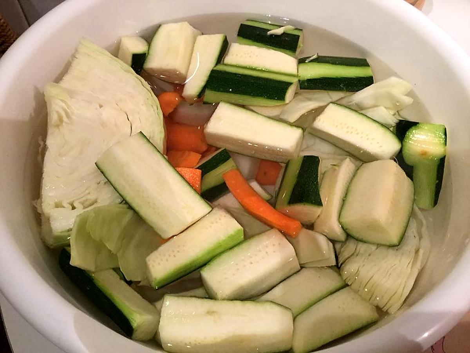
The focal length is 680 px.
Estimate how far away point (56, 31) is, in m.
0.508
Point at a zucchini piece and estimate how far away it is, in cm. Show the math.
Pixel: (151, 186)
Opposite edges: (112, 146), (192, 223)
Size in the image = sqrt((192 - 112)^2 + (223 - 146)^2) = 111 px
Physical size ≈ 7.9 cm
Depth = focal length * physical size / size in the image = 680 * 7.9 / 111 = 48.4 cm
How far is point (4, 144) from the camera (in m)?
0.474
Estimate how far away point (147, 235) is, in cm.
49.1
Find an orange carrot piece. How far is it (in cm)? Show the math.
Pixel: (259, 204)
Opposite edges: (223, 174), (296, 235)
Size in the image = sqrt((296 - 223)^2 + (235 - 174)^2) = 95 px
Physical size ≈ 7.1 cm
Depth = focal length * physical size / size in the image = 680 * 7.1 / 95 = 50.8 cm
